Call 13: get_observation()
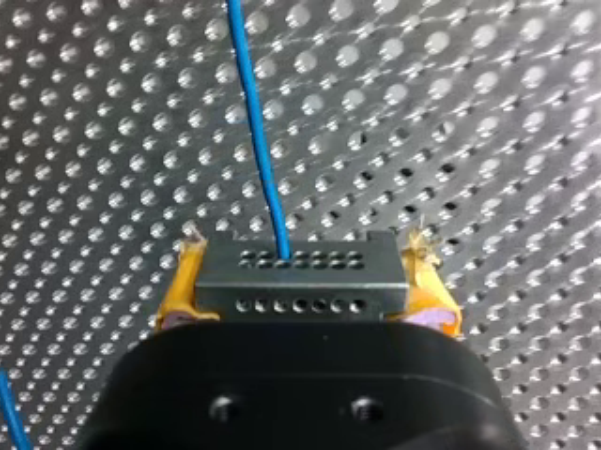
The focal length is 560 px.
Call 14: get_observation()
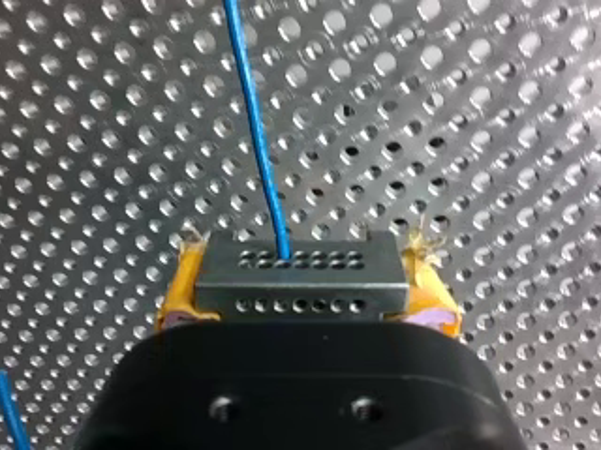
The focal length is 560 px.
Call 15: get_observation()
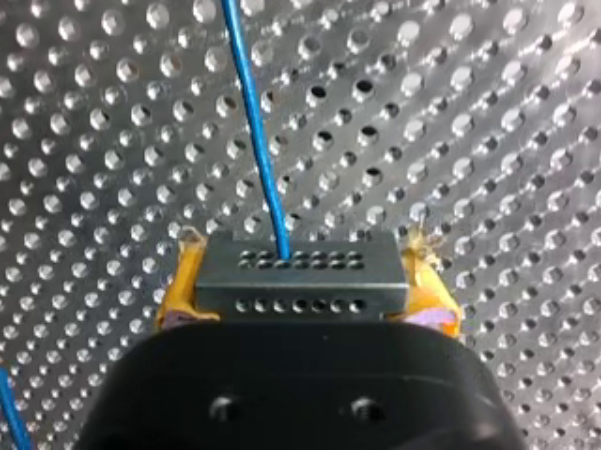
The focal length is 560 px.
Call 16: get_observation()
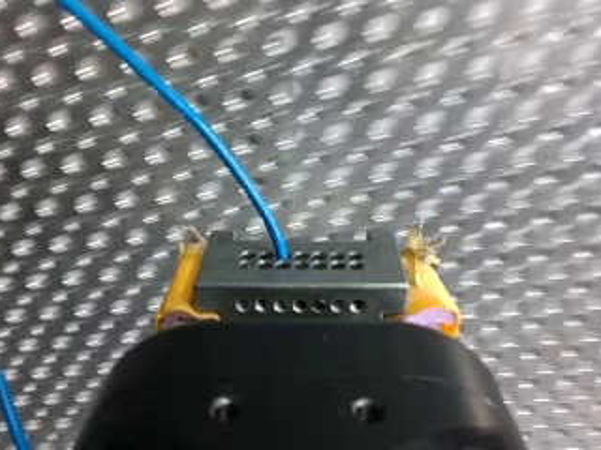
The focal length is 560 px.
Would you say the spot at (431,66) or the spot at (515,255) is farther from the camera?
The spot at (515,255)
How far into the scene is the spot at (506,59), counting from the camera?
22.4 centimeters
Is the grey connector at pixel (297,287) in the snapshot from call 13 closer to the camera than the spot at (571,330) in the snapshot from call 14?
Yep
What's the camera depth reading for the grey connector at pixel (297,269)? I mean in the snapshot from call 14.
11.3 centimeters
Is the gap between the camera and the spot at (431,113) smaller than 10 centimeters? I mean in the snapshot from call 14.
Nope
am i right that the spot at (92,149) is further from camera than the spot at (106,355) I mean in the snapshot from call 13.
Nope
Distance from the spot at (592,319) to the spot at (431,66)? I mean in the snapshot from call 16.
14.9 centimeters
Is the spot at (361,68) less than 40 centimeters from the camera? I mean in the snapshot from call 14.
Yep
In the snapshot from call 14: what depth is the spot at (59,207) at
31.5 centimeters
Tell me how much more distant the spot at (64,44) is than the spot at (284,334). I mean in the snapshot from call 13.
20.8 centimeters
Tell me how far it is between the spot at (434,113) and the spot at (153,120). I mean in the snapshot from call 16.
12.0 centimeters
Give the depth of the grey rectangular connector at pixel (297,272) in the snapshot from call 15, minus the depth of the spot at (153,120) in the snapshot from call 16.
-13.4 centimeters
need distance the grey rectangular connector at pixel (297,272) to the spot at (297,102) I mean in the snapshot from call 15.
14.5 centimeters
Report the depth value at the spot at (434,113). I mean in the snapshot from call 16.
23.6 centimeters
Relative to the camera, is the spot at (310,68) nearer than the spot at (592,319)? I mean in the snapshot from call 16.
Yep
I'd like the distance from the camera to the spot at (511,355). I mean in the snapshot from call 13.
30.3 centimeters
